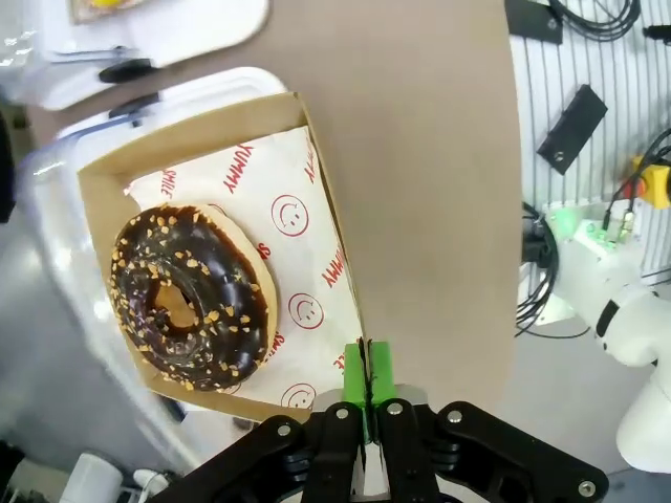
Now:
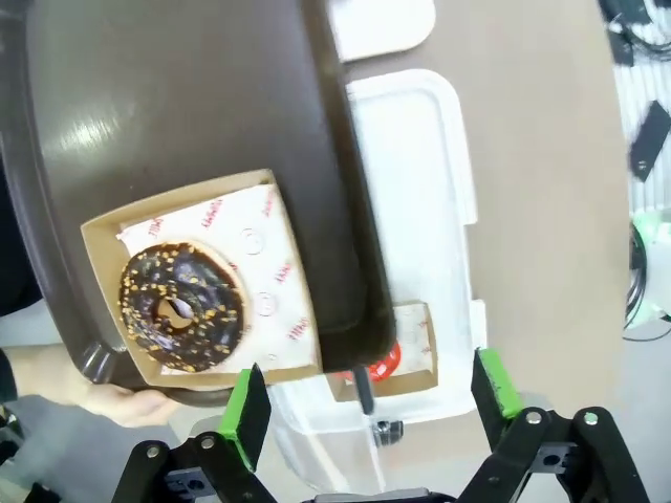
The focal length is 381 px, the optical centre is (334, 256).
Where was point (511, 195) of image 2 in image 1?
[362, 197]
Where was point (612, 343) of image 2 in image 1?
[498, 350]
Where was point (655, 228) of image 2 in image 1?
[574, 226]
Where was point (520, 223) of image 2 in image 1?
[375, 227]
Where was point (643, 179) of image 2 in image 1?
[561, 171]
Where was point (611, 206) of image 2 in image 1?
[494, 211]
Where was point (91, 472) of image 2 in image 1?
[48, 430]
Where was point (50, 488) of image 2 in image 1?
[14, 445]
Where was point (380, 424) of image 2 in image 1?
hidden
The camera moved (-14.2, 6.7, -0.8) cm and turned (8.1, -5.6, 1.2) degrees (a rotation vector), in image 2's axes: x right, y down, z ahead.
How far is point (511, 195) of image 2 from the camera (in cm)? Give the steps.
Same point in image 1: (362, 197)
Lens distortion: too large to triangulate
Depth by eye ≈ 42.1 cm
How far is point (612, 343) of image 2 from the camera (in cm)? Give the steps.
Same point in image 1: (498, 350)
Lens distortion: too large to triangulate
Depth by eye ≈ 47.1 cm
